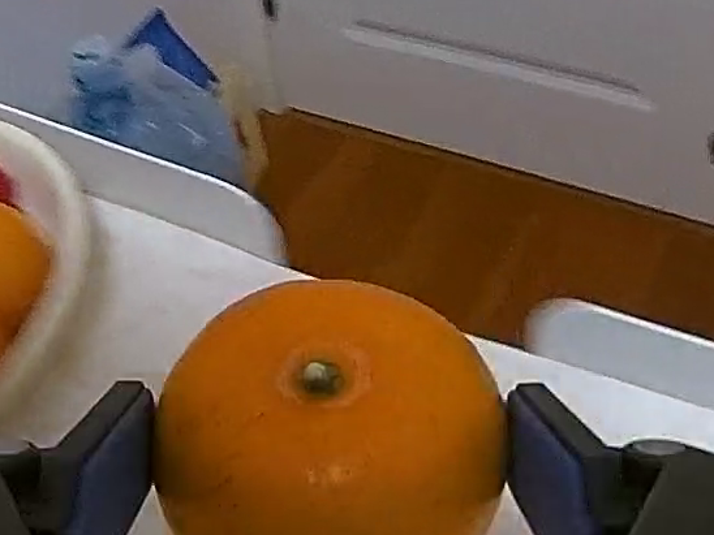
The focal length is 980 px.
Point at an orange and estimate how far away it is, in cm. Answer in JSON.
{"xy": [327, 454], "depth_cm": 12.0}
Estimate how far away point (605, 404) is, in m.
0.30
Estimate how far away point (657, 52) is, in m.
1.23
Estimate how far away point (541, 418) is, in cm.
12.1
